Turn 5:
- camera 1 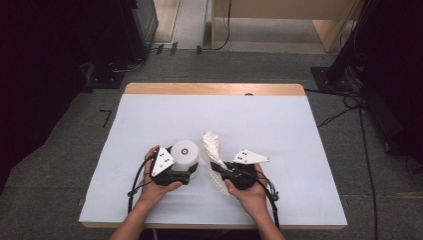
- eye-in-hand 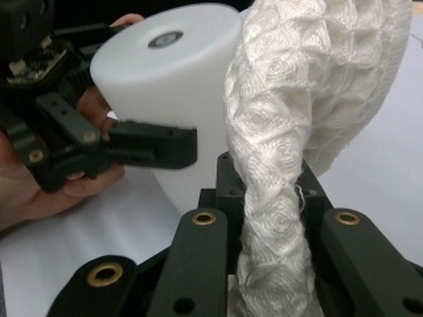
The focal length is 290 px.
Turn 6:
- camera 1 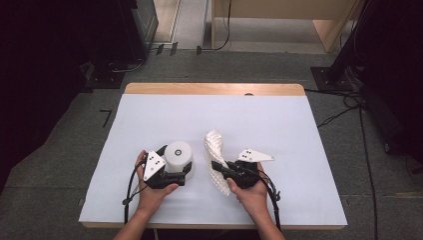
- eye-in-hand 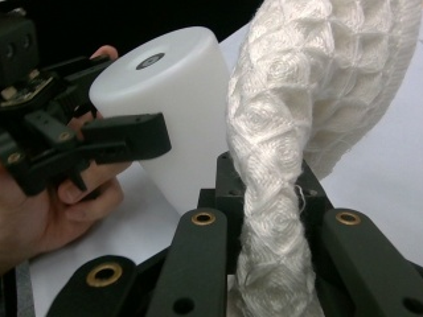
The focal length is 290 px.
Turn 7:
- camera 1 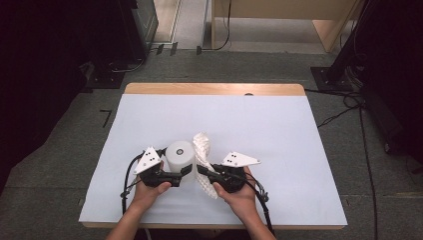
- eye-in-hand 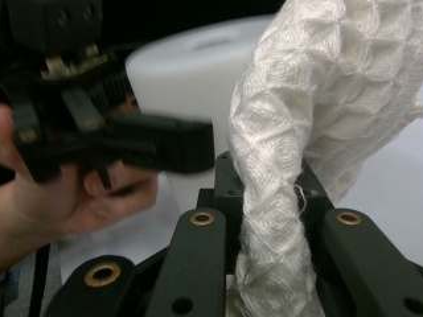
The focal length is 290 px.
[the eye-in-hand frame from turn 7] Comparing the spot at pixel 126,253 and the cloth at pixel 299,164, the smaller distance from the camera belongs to the cloth at pixel 299,164.
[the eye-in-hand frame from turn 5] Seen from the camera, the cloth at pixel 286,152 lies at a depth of 3 inches.
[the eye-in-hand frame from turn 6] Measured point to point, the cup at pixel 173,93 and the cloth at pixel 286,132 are 4 inches apart.
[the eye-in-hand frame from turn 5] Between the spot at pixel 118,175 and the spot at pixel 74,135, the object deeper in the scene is the spot at pixel 118,175.
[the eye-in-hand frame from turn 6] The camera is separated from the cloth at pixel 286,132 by 3 inches.
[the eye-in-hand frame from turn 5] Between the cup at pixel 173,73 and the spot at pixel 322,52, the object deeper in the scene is the cup at pixel 173,73.
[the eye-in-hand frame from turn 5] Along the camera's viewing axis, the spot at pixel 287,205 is 3 inches out.
